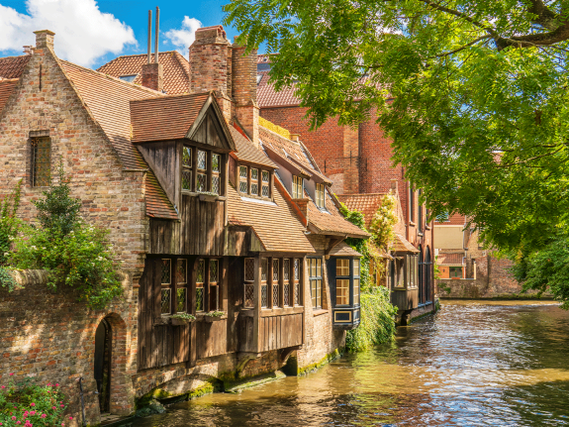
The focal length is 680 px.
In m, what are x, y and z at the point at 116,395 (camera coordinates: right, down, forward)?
(-3.41, 3.69, 13.63)

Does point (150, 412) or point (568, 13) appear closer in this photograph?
point (568, 13)

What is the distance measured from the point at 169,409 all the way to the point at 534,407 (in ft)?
28.9

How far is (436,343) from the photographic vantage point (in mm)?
28486

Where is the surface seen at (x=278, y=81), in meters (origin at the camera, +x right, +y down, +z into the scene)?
(-0.08, -1.74, 9.01)

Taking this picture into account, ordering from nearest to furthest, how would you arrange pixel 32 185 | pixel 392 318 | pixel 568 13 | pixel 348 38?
pixel 568 13 < pixel 348 38 < pixel 32 185 < pixel 392 318

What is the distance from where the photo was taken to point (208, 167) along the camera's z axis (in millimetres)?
15920

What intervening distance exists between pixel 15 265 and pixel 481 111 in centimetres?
966

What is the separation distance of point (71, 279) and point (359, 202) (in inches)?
844

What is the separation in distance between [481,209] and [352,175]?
31.3 m

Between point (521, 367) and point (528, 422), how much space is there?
8412 millimetres

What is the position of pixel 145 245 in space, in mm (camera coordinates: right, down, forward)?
(-2829, 647, 13777)

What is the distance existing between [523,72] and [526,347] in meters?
23.1

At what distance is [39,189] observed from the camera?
15101mm

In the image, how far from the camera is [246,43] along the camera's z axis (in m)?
9.55

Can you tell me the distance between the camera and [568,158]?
8271mm

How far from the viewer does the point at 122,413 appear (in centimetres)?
1362

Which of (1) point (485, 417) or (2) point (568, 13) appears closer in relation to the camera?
(2) point (568, 13)

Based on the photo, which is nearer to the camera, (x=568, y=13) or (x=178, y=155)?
(x=568, y=13)

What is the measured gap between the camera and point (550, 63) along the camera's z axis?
7.56 metres

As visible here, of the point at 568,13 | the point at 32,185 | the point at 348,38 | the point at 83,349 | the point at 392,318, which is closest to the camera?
the point at 568,13

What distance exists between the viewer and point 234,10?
8.68 meters

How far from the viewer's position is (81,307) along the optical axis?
42.5ft
